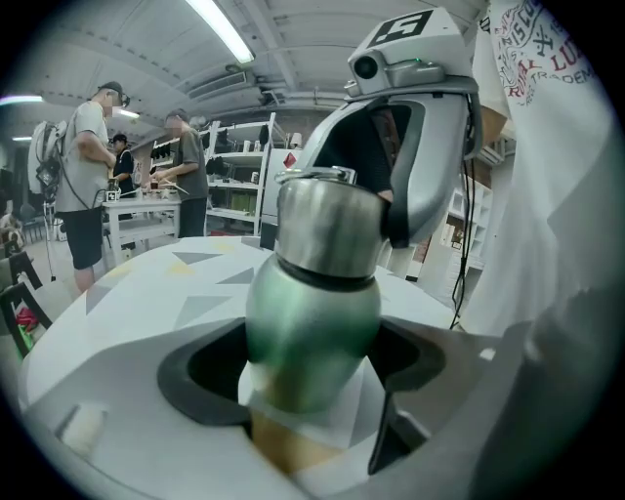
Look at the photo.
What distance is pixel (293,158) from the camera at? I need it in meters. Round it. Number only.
1.63
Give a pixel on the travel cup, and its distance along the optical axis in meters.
(310,312), 0.07 metres
